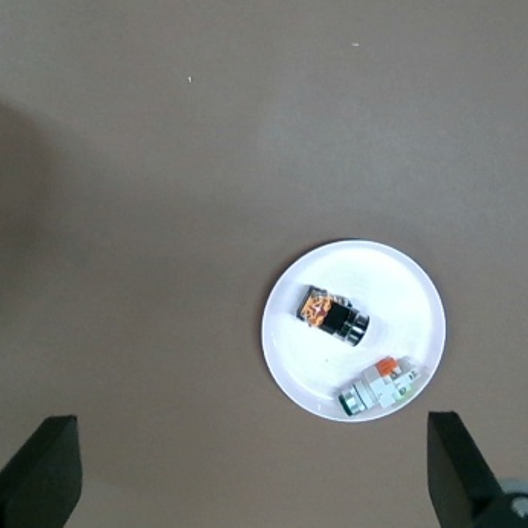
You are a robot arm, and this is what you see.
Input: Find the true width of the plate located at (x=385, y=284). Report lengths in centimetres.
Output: 18.5 centimetres
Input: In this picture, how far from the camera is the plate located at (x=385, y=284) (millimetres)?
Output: 600 millimetres
